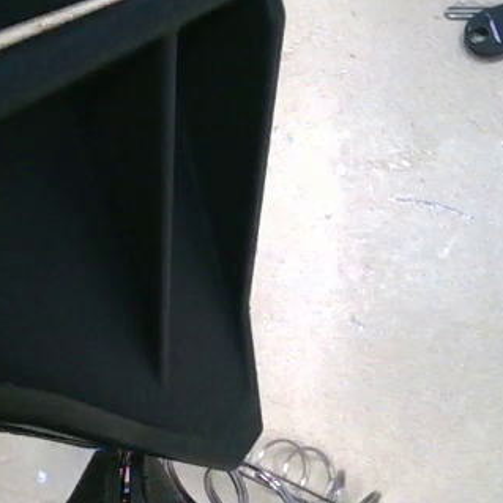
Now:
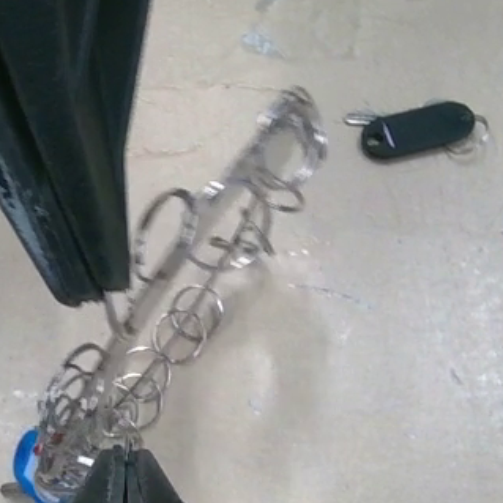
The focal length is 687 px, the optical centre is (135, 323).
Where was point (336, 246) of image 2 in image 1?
[438, 155]
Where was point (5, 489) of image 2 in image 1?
hidden
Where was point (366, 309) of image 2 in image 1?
[470, 221]
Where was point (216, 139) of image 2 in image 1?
[308, 44]
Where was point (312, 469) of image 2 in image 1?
[417, 380]
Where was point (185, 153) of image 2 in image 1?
hidden
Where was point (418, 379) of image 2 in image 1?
out of view
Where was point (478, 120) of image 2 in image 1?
out of view
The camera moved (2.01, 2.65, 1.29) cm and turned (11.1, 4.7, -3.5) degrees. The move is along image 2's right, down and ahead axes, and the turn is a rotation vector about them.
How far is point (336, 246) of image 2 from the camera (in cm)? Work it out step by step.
In image 1: (438, 155)
Lens distortion: small
Without the rotation = (438, 155) rotated by (-11.1, -4.7, 3.5) degrees = (371, 310)
Disparity in y = 310 − 246 = 64 px
Pixels from centre = 310 − 323 = -13 px
Depth = (focal length × move down − pixels from centre × move ahead) / disparity = (687 × 2.65 − (-13) × 1.29) / 64 = (1820.55 − (-16.77)) / 64 = 1837.32 / 64 = 28.7 cm
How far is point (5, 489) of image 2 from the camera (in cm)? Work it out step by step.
In image 1: hidden, so can't triangulate
Depth ≈ 27.8 cm
